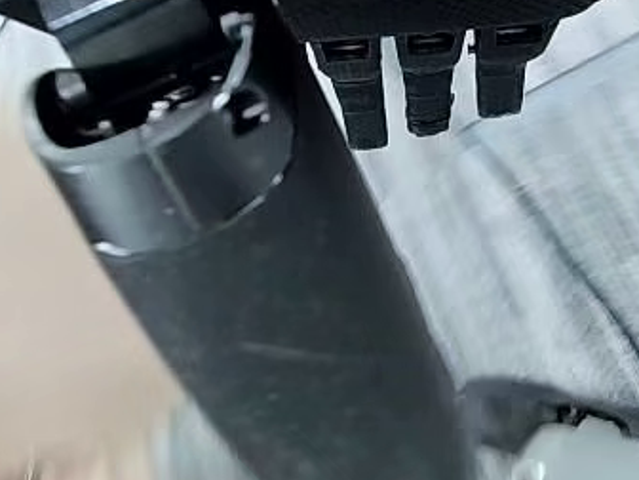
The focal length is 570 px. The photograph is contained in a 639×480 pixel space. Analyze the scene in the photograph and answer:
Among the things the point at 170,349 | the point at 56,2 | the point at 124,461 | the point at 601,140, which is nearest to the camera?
the point at 56,2

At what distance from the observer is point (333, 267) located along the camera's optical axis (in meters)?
0.077

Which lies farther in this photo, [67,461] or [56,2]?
[67,461]

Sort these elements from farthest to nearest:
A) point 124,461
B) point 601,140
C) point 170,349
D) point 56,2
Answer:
point 124,461, point 601,140, point 170,349, point 56,2

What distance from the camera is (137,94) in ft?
0.234

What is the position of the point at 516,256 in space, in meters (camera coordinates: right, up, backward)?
(0.187, -0.015, -0.541)

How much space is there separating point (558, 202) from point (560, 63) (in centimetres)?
13.8

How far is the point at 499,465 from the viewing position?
533mm

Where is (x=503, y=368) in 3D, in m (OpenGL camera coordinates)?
(0.169, -0.117, -0.539)

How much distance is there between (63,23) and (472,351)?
535mm

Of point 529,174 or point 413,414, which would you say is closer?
point 413,414

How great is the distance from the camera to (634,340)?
48.7 cm

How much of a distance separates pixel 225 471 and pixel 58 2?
671mm

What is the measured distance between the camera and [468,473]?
0.117m

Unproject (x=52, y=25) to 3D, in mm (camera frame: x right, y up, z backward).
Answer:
(-31, 25, -66)

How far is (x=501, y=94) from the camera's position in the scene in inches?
5.37

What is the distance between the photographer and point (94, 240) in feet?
0.242

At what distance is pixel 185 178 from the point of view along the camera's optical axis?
66 millimetres

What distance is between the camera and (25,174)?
259mm

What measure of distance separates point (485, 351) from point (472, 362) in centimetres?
1.7

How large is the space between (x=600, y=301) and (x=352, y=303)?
0.490 metres

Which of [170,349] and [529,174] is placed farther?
[529,174]

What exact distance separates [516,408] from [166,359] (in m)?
0.501
